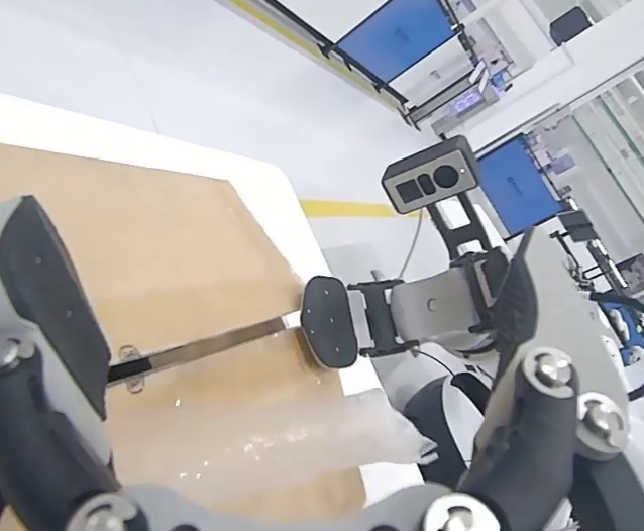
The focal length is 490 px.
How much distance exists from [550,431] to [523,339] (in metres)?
0.022

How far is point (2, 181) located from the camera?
0.197 m

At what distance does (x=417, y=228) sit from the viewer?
3734 mm

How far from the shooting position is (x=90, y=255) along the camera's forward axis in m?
0.221

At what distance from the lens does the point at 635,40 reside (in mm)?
4328

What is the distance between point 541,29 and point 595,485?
6.620 m

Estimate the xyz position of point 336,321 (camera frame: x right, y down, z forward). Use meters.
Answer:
(0.010, 0.036, 0.322)

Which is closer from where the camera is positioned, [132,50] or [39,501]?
[39,501]

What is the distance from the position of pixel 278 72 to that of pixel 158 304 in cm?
284.5

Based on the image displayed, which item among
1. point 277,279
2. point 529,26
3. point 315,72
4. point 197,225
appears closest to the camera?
point 197,225

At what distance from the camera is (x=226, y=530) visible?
6.6cm

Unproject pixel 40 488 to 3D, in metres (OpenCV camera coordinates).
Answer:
(-0.039, 0.031, 0.066)

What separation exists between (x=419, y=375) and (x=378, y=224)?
1.064m

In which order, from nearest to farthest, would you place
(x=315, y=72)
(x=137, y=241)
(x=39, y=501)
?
(x=39, y=501) < (x=137, y=241) < (x=315, y=72)

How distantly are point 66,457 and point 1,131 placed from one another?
42.5 cm

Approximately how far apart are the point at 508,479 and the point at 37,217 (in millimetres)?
102

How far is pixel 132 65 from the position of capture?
167.5 cm

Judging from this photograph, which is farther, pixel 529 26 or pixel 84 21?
pixel 529 26

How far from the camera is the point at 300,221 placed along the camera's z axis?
31.67 inches

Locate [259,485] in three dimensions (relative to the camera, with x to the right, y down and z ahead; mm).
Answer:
(-32, 112, 255)

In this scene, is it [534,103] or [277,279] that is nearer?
[277,279]

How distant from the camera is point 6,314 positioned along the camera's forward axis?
82mm

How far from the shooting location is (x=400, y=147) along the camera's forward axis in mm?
4442
